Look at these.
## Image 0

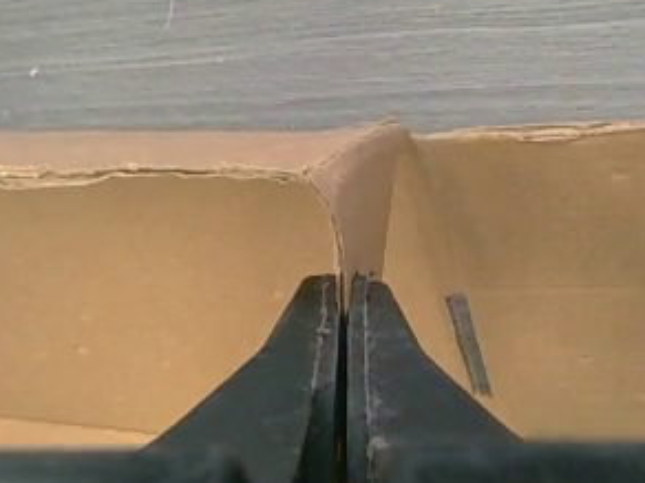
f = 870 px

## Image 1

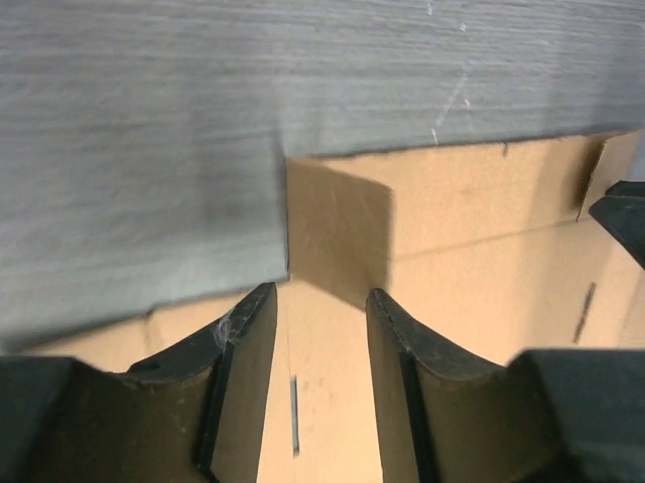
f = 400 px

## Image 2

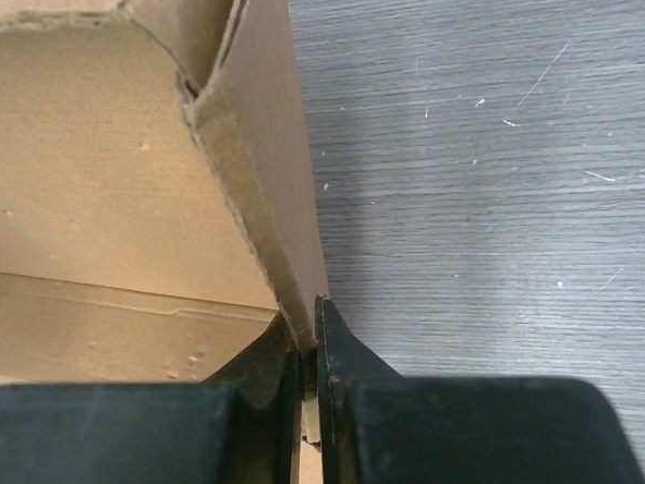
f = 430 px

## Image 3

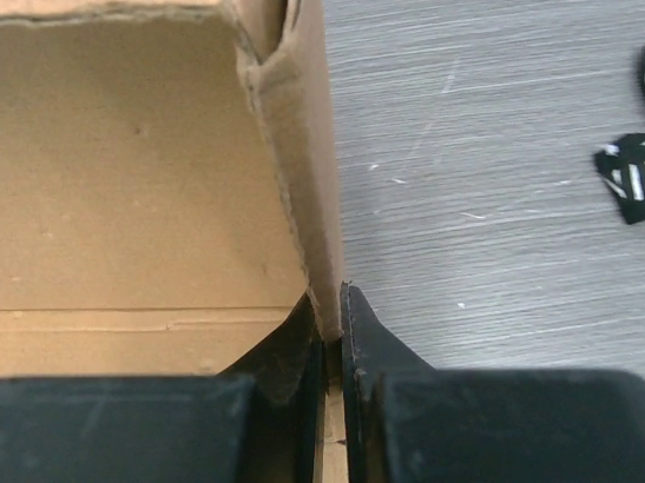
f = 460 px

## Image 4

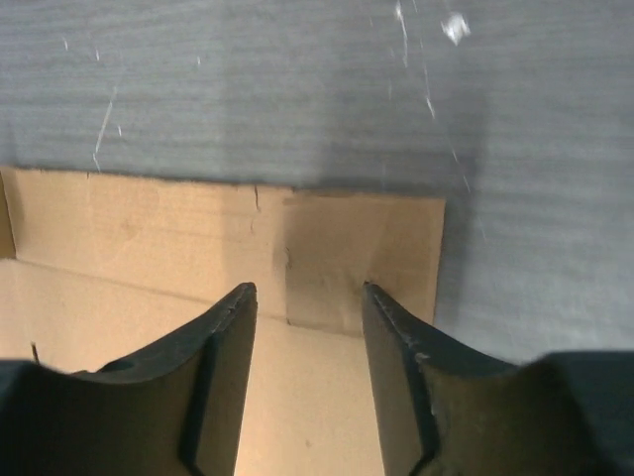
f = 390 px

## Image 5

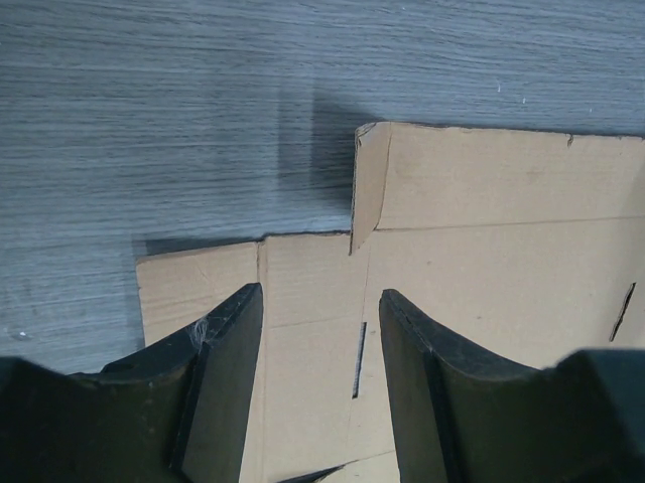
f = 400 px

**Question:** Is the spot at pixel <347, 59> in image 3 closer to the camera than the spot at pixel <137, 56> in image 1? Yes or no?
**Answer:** no

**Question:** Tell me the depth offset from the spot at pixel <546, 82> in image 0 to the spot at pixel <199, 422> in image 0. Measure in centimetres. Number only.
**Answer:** -28.8

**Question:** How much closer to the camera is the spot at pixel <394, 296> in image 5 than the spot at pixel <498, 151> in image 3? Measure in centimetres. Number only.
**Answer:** 15.0

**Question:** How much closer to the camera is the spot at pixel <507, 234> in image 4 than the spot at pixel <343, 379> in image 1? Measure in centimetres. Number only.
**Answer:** 10.3

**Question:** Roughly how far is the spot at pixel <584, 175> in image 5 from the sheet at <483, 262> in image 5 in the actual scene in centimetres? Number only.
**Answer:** 9.2

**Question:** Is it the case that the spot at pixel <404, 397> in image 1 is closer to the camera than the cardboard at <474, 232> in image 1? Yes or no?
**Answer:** yes

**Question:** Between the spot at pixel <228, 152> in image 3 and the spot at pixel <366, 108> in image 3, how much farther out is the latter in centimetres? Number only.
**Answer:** 14.5

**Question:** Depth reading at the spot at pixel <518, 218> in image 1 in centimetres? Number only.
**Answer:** 24.7

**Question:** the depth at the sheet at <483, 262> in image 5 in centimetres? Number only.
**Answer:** 26.4

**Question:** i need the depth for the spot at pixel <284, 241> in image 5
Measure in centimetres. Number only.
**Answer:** 20.8

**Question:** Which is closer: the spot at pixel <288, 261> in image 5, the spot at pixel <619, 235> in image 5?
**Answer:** spot at pixel <288, 261> in image 5

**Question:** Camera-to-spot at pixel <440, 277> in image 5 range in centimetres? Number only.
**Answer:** 25.5

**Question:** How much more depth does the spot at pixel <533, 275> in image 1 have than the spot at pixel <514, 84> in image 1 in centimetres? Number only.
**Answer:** 6.9

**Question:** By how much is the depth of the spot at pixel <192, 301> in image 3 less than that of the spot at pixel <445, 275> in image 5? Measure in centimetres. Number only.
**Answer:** 4.1

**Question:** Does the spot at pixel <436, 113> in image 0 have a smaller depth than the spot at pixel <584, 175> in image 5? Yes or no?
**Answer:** no

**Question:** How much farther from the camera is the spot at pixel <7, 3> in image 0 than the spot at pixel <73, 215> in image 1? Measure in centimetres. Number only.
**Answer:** 35.5

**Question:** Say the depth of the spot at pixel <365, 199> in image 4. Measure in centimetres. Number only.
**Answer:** 14.9

